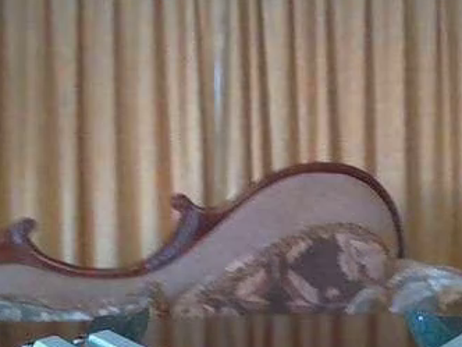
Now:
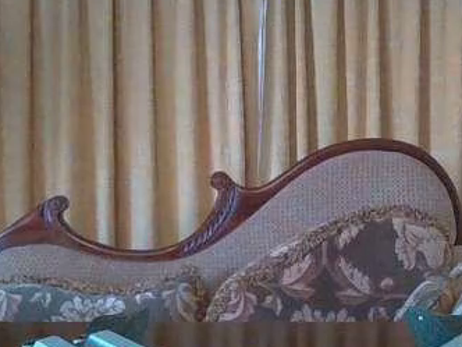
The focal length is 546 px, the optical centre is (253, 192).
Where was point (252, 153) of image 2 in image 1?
[210, 176]
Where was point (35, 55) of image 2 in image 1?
[2, 83]
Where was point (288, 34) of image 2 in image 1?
[244, 65]
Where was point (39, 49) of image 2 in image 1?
[6, 78]
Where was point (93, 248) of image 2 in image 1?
[60, 267]
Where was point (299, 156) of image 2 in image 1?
[255, 178]
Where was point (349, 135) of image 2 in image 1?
[301, 159]
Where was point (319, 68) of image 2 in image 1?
[273, 97]
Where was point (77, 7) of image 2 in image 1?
[43, 39]
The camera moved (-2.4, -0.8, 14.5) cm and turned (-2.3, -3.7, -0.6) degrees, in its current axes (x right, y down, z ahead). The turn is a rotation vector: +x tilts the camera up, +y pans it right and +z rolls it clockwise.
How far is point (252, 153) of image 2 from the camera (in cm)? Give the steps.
In image 1: (210, 176)
Lens distortion: small
Without the rotation = (210, 176) rotated by (2.3, 3.7, 0.6) degrees = (246, 154)
Parallax in x = 246 − 252 = -6 px, too small to triangulate
Estimated depth ≈ 232.6 cm
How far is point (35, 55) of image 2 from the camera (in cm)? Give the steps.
In image 1: (2, 83)
Lens distortion: small
Without the rotation = (2, 83) rotated by (2.3, 3.7, 0.6) degrees = (43, 61)
Parallax in x = 43 − 35 = 8 px, too small to triangulate
Estimated depth ≈ 234.0 cm
